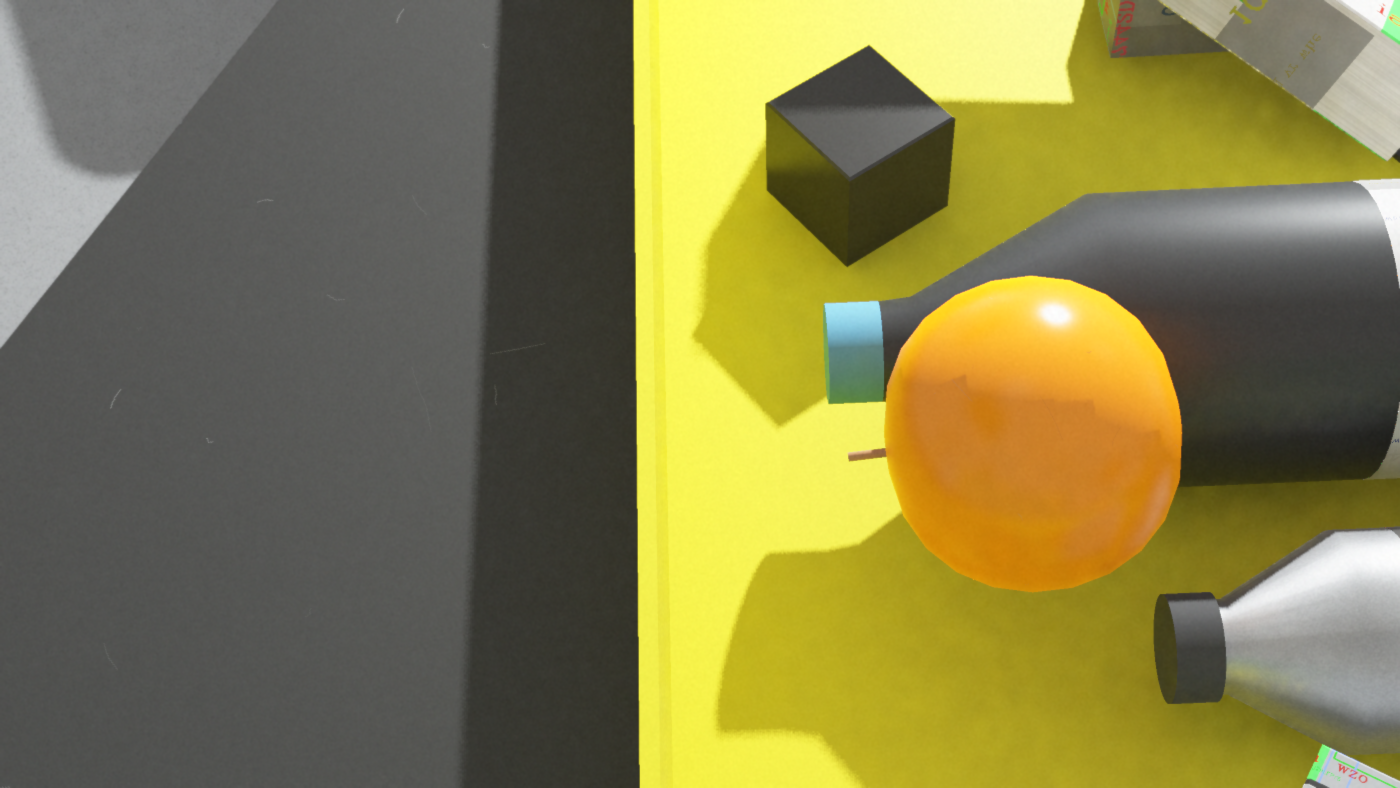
Which object has the greater depth, the bottle seen at (1222, 313) or the cube seen at (858, 154)?
Answer:
cube
How wide must the gripper open to fit around the cube seen at (858, 154)? I need it in centimeters. Leave out the unit.
Answer:
6.5
Work out how far the bottle seen at (1222, 313) is from the cube seen at (858, 154). I need it in centimeters. Leave out the unit.
Answer:
14.2
